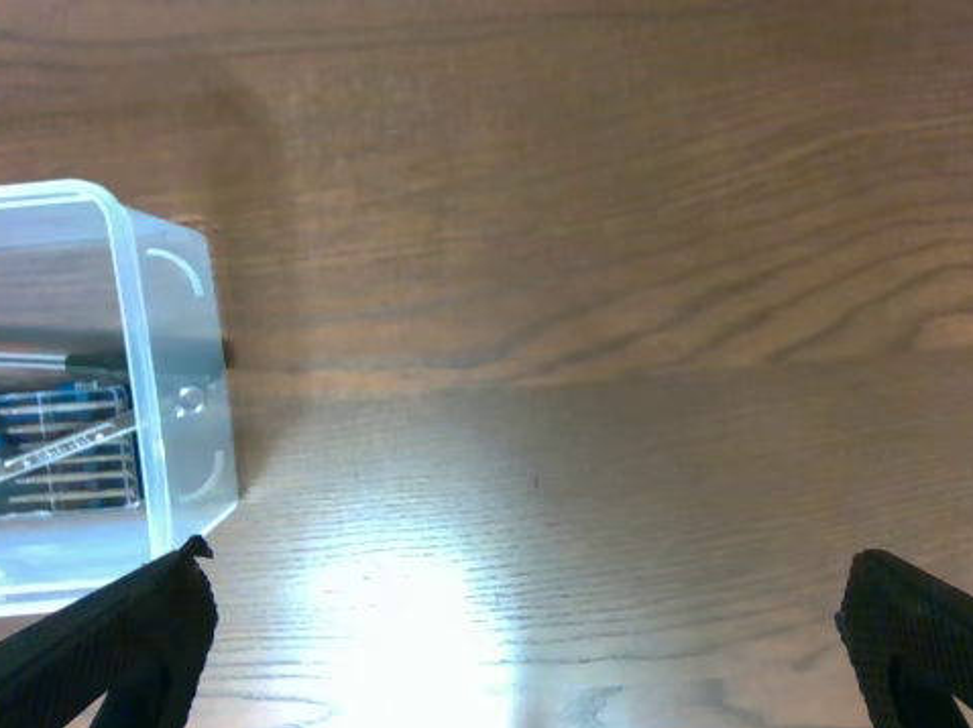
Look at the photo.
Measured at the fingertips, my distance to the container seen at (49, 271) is 16 in.
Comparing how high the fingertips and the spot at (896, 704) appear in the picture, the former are higher.
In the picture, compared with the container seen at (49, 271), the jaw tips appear lower.
